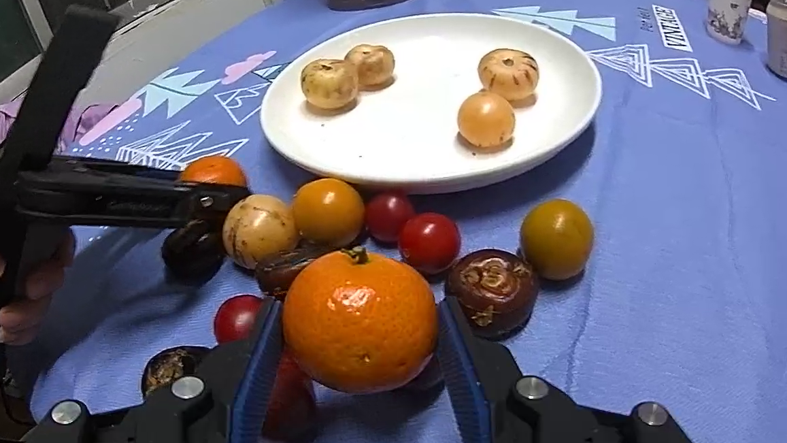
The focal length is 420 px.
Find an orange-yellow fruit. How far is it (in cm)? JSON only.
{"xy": [358, 317], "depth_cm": 10.6}
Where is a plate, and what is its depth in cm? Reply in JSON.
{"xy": [400, 136], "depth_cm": 29.0}
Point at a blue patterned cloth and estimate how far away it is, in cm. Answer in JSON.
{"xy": [706, 335], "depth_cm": 13.8}
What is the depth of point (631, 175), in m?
0.225
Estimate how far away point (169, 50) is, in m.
1.323
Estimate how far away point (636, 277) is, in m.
0.174
